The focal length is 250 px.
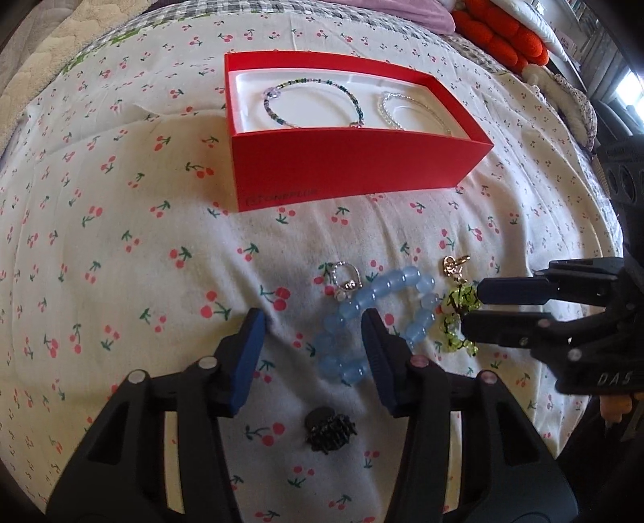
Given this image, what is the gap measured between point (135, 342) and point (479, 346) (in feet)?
0.68

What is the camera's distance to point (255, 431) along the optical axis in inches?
3.62

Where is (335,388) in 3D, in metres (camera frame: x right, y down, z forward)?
(0.012, 0.067, 0.109)

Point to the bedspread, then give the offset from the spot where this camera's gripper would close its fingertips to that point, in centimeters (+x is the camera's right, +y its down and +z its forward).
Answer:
[120,250], offset (-10.5, -3.7, -2.3)

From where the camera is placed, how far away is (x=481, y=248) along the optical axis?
0.516 ft

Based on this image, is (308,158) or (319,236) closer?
(308,158)

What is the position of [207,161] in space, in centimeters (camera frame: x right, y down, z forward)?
(-6.6, -5.8, 13.9)

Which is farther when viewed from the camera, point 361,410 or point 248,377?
point 361,410

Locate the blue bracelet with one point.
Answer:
(382, 286)

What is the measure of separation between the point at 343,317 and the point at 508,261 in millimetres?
149

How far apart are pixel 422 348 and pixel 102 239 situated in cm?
19.8

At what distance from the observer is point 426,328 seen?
0.422ft

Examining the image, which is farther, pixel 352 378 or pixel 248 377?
pixel 352 378

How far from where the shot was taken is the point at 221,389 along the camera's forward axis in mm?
65

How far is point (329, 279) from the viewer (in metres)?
0.13

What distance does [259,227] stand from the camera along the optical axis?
0.442 ft

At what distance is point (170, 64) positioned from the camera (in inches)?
7.07

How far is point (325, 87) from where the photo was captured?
14.0cm

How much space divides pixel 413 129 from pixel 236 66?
129 mm

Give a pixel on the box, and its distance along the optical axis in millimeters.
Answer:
(345, 169), 127 millimeters
